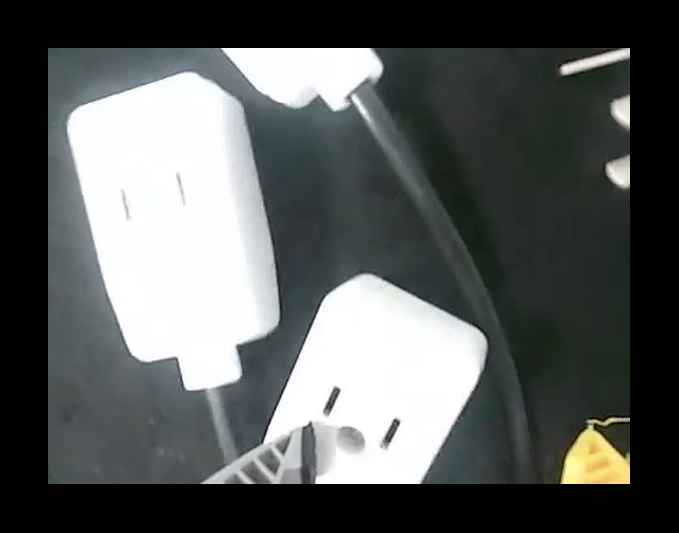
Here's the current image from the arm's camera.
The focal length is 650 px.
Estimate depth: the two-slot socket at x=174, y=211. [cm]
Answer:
13.1cm.
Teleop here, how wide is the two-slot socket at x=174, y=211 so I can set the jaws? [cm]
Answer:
3.6cm.
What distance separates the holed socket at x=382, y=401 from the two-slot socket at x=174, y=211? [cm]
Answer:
5.7cm.
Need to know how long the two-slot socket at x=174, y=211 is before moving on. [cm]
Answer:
6.2cm.
